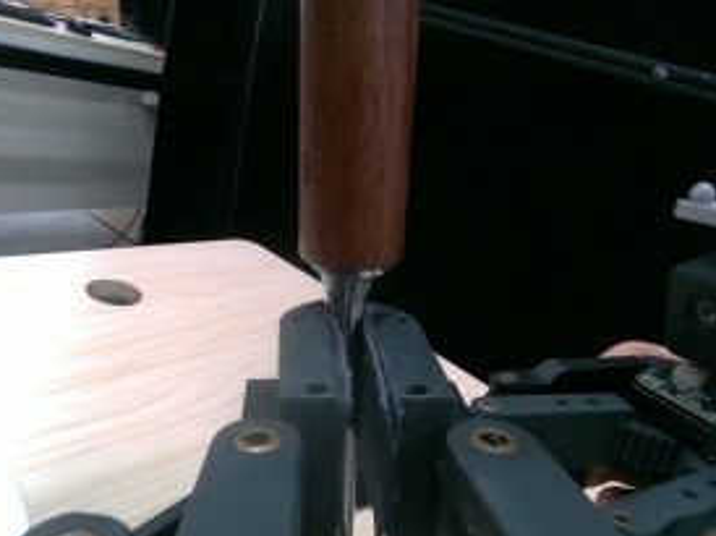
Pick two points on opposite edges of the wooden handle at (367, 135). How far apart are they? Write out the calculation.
Physical span: about 1.7 cm
Edges: (302, 134), (409, 136)
Apparent span = sqrt((409 - 302)^2 + (136 - 134)^2) = 107 px
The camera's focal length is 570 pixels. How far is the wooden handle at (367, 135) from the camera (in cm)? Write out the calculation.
Depth = focal length * physical span / apparent span = 570 * 1.7 / 107 = 9.1 cm
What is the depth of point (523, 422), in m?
0.17
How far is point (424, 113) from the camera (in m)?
1.24
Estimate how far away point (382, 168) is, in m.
0.09
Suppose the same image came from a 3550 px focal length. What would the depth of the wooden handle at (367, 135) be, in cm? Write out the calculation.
Depth = focal length * physical span / apparent span = 3550 * 1.7 / 107 = 56.4 cm
